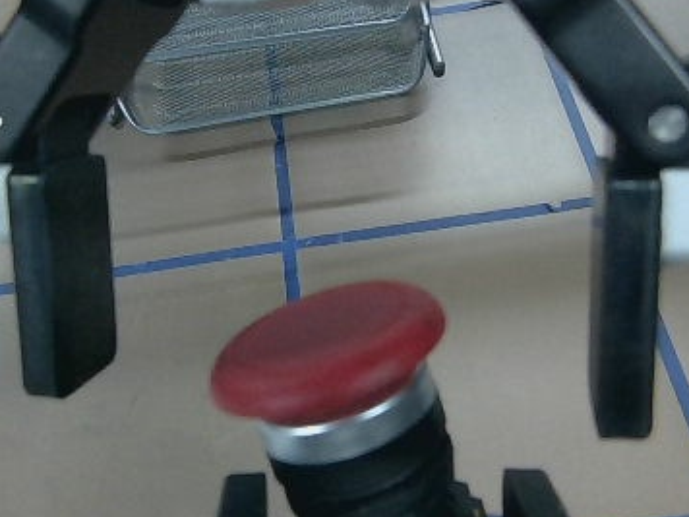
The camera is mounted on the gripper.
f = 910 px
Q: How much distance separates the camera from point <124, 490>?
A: Depth: 54.0 centimetres.
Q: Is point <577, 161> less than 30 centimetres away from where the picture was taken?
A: No
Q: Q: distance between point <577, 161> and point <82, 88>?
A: Estimated: 53.2 centimetres.
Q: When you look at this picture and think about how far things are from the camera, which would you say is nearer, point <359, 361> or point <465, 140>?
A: The nearer one is point <359, 361>.
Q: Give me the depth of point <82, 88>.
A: 14.8 centimetres or so.
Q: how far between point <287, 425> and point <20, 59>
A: roughly 7.5 centimetres
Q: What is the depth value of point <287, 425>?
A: I'd say 15.6 centimetres.
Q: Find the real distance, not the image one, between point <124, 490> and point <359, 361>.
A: It's about 42.7 centimetres.
